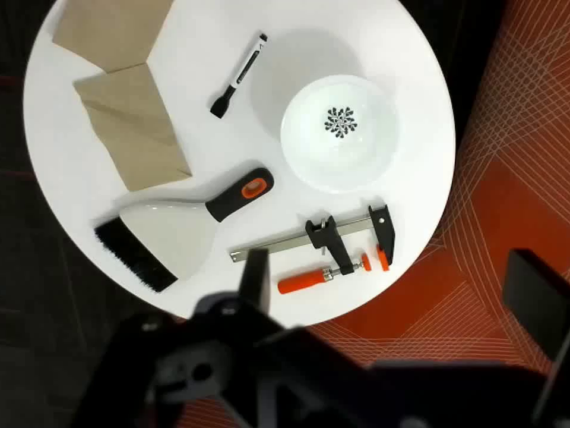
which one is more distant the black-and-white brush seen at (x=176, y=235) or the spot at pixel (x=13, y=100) The spot at pixel (x=13, y=100), I'd say.
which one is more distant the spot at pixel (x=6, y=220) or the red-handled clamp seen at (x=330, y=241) The spot at pixel (x=6, y=220), I'd say.
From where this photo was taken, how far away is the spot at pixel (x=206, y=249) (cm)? Around 66.0 cm.
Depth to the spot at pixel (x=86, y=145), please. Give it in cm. 62.3 cm, roughly.
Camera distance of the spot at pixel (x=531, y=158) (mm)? The camera is 858 mm from the spot at pixel (x=531, y=158).
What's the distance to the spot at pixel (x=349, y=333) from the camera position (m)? About 1.113 m from the camera.
